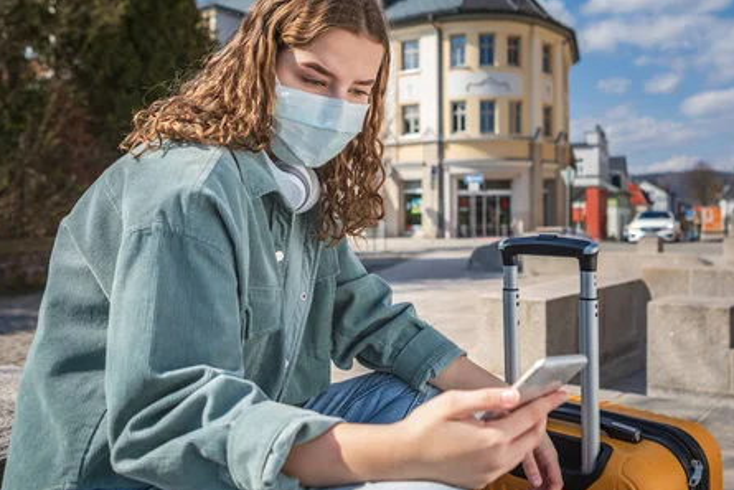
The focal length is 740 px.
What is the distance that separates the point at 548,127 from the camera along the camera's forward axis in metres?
38.0

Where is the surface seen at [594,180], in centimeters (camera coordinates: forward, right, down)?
(6070, 1896, -535)

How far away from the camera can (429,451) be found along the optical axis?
1.12 metres

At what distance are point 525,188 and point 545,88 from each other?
5.46 meters

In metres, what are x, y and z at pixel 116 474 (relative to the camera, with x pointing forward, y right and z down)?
(1.29, -0.42, 0.39)

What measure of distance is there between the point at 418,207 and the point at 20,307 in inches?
1126

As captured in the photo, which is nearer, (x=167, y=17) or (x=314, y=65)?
(x=314, y=65)

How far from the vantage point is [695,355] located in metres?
4.97

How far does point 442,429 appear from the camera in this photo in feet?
3.64

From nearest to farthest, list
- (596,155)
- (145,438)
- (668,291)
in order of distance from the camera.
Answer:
1. (145,438)
2. (668,291)
3. (596,155)

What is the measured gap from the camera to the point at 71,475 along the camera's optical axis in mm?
1288

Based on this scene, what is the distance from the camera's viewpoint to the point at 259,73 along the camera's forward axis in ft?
5.08

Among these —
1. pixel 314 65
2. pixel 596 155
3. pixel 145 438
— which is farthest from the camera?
pixel 596 155

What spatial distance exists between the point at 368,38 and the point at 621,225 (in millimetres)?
42812

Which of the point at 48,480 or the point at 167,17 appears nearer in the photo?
the point at 48,480

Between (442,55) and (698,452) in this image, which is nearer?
(698,452)

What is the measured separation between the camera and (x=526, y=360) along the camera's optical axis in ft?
17.4

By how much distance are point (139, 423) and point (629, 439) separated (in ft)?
3.89

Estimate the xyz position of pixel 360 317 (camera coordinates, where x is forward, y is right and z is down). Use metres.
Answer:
(1.90, -0.02, 0.18)

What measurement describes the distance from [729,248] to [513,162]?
23788 millimetres

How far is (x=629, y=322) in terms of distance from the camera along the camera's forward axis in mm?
6868

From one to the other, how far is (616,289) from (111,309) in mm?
5850

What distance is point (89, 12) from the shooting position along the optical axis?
13.7m
